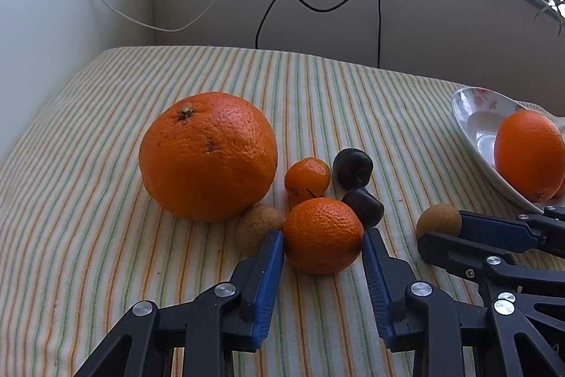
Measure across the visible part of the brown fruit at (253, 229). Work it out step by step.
Actual size ≈ 2.7 cm
Edges: (236, 248), (275, 207)
Size in pixels = √((275 - 236)² + (248 - 207)²) = 57 px
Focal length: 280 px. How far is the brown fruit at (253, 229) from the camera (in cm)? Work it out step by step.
Depth = focal length · actual size / size in pixels = 280 · 2.7 / 57 = 13.3 cm
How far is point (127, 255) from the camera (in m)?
0.11
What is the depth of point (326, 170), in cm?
16.2
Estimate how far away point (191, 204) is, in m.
0.11
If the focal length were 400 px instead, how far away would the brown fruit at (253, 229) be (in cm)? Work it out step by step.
Depth = focal length · actual size / size in pixels = 400 · 2.7 / 57 = 18.9 cm
